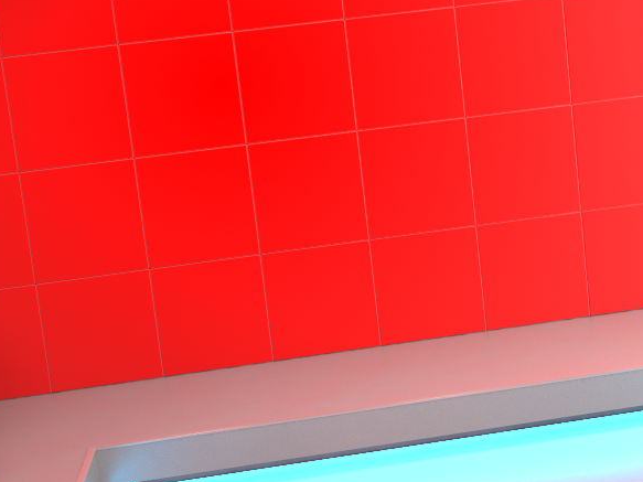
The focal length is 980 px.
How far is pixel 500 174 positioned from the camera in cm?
448

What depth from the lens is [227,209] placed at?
4.38 meters

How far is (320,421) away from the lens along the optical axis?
3.74 meters

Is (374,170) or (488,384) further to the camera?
(374,170)

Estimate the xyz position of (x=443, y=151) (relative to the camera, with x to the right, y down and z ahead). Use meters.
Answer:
(0.56, -0.41, 4.43)

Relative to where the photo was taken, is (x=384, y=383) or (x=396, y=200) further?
(x=396, y=200)

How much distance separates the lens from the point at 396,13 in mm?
4315

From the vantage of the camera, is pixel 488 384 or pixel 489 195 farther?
pixel 489 195

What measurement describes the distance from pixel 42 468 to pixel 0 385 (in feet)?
3.21

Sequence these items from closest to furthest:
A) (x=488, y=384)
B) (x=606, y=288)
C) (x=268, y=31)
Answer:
(x=488, y=384) < (x=268, y=31) < (x=606, y=288)

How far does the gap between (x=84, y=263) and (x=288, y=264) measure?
0.91m

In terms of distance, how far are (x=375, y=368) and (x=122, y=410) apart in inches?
42.1

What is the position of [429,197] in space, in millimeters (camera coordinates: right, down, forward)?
(493, -197, 4460)

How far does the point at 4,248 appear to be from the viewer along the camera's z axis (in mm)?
4304

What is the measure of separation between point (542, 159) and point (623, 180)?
0.41m

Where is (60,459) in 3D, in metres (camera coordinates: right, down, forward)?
(-0.95, 0.79, 3.60)

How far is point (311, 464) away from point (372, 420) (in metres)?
0.35

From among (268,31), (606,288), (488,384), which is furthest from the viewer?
(606,288)

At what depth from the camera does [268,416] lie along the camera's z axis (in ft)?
12.4

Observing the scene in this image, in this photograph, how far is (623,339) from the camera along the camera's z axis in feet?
13.8

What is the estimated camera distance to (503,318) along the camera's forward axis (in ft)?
15.0

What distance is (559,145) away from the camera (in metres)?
4.48

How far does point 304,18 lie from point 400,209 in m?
0.96
